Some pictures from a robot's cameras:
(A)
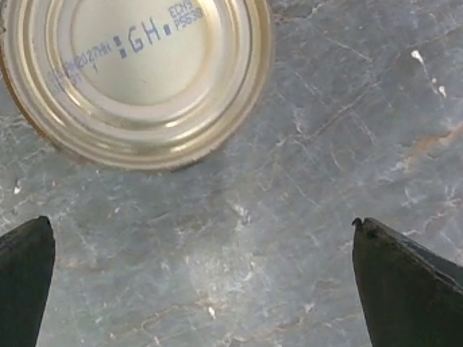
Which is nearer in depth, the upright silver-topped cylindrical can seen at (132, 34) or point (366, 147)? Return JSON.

{"answer": "upright silver-topped cylindrical can seen at (132, 34)"}

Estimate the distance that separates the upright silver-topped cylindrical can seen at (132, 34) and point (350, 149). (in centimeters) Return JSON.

{"answer_cm": 16.6}

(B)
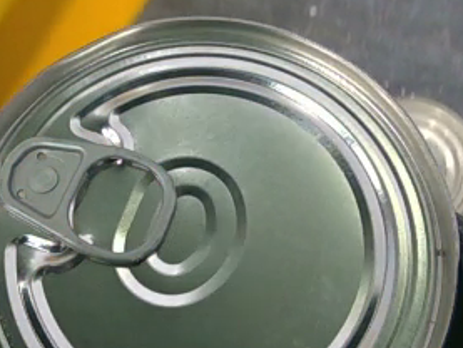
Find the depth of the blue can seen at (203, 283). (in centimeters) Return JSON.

{"answer_cm": 10.8}

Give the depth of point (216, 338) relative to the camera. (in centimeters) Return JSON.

{"answer_cm": 10.4}

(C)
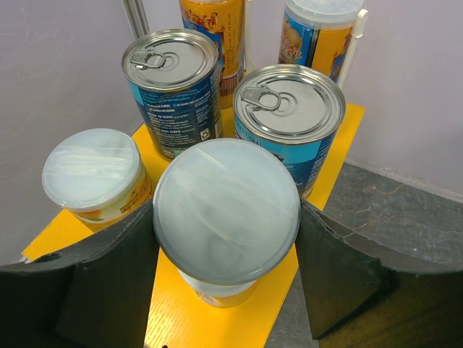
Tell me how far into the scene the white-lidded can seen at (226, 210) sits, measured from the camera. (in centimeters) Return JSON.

{"answer_cm": 12.5}

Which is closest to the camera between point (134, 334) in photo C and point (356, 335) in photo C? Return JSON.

{"answer": "point (356, 335) in photo C"}

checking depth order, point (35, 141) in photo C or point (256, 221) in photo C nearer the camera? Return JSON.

{"answer": "point (256, 221) in photo C"}

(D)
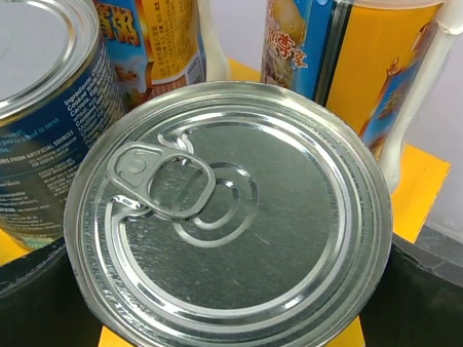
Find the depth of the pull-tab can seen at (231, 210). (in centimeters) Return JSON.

{"answer_cm": 10.7}

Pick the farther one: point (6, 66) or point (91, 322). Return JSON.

{"answer": "point (6, 66)"}

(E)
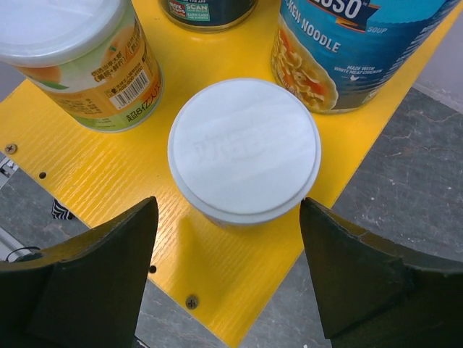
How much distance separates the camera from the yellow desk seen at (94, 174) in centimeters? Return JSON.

{"answer_cm": 19.3}

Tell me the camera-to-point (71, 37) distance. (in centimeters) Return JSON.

{"answer_cm": 12.2}

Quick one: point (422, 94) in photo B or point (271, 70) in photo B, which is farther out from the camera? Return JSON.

{"answer": "point (422, 94) in photo B"}

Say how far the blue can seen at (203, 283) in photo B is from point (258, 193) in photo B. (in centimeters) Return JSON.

{"answer_cm": 1.8}

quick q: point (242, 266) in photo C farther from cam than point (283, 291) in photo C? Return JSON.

{"answer": false}

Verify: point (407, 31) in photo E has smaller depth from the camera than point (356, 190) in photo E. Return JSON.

{"answer": true}

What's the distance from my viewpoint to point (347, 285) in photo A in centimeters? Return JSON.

{"answer_cm": 29.2}

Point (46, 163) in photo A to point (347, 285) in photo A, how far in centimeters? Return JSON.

{"answer_cm": 17.3}

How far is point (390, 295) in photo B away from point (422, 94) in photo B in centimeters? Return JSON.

{"answer_cm": 41.7}

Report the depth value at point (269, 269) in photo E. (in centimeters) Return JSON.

{"answer_cm": 17.5}

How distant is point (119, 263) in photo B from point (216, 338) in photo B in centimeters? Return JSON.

{"answer_cm": 2.0}

